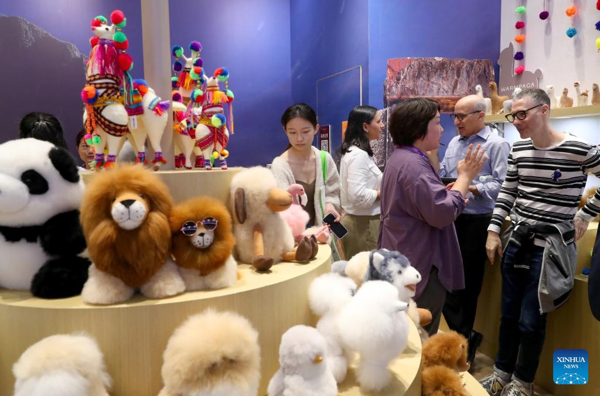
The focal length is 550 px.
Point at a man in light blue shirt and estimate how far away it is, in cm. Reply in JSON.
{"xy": [473, 210], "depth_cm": 332.8}
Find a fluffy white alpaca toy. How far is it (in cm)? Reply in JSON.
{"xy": [375, 331], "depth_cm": 166.8}
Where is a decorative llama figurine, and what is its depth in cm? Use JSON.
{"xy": [106, 88], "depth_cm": 193.4}
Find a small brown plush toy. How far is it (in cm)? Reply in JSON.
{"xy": [203, 243], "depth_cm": 170.5}
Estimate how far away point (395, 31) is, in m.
4.325
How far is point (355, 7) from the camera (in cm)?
441.8
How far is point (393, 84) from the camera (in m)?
4.296
